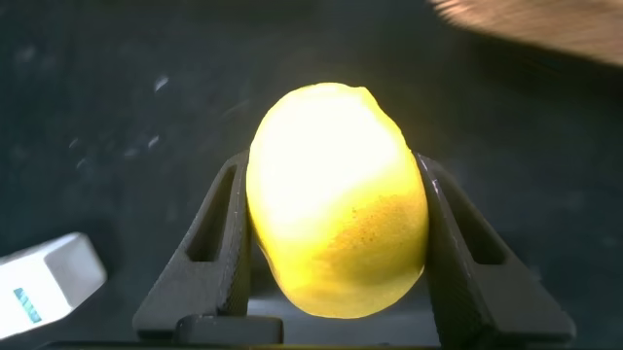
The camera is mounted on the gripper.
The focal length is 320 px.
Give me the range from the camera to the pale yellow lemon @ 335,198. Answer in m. Roughly 0.095 meters.
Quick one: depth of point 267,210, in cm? It's roughly 10.2 centimeters from the lens.
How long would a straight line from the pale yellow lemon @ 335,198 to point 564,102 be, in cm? I get 18.1 centimeters.
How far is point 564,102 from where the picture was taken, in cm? Maybe 18.8 centimeters.
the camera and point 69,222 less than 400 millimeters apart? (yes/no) Yes.
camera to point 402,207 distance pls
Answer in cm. About 9.9 centimeters from the camera.
